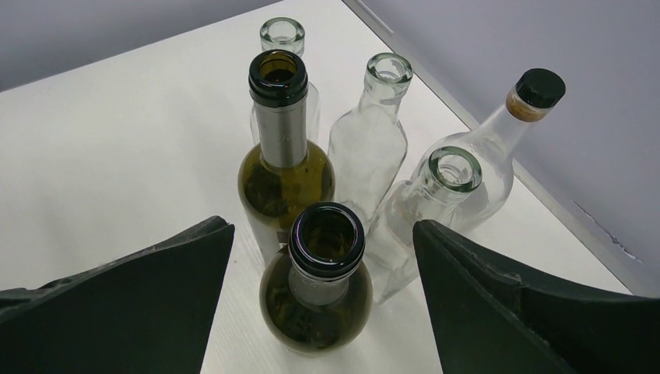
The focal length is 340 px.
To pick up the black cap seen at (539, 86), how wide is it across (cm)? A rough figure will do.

3cm.

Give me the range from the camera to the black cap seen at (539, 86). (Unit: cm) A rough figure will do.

22cm.

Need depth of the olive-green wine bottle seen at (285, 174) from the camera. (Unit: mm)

218mm.

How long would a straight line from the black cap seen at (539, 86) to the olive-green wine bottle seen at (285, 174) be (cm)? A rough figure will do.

18cm.

